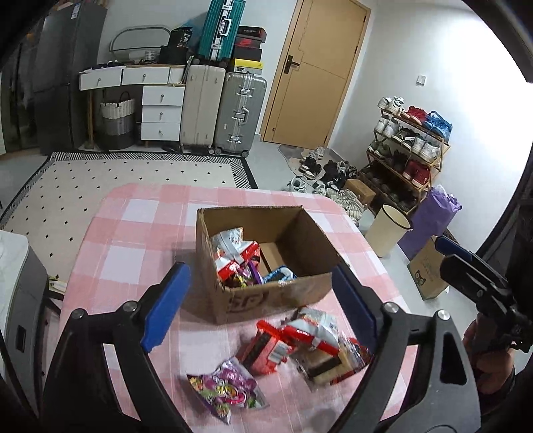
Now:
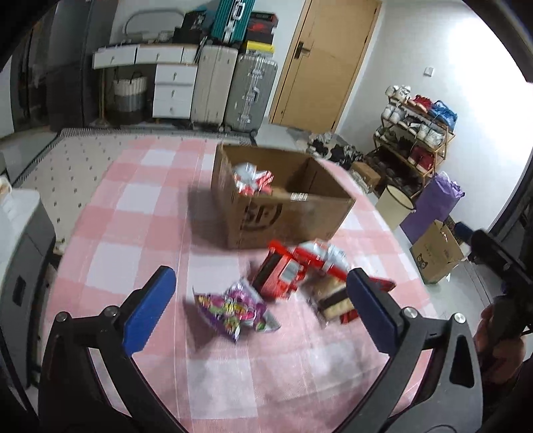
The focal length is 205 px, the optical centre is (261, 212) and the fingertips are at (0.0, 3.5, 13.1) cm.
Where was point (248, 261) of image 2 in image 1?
[238, 335]
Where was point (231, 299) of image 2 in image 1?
[222, 381]
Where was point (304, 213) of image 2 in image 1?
[293, 290]
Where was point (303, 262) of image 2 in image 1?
[292, 340]
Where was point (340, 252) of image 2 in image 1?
[330, 326]
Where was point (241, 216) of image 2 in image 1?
[226, 304]
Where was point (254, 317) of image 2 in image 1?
[244, 399]
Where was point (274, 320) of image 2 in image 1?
[264, 397]
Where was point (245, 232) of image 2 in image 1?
[232, 314]
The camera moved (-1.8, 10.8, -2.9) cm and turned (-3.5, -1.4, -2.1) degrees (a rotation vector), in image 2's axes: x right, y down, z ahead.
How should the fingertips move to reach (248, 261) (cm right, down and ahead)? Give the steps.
Same point in image 1: (238, 335)
Lens distortion: too large to triangulate
Depth ≈ 35.4 cm
Right of the camera ≈ -2.3 cm
Down from the camera ≈ 8.8 cm
From the fingertips = (right, down, depth) - fingertips = (-2.3, 8.8, 35.4) - (0.0, 3.5, 13.1) = (-2.3, 5.3, 22.3) cm
If I closed now, would that point be between the fingertips? no
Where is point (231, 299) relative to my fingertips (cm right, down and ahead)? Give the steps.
Same point in image 1: (222, 381)
Lens distortion: too large to triangulate
Depth ≈ 24.2 cm
Right of the camera ≈ -3.8 cm
Down from the camera ≈ 11.2 cm
From the fingertips = (right, down, depth) - fingertips = (-3.8, 11.2, 24.2) - (0.0, 3.5, 13.1) = (-3.8, 7.7, 11.1) cm
If I closed now, would that point be between the fingertips? no
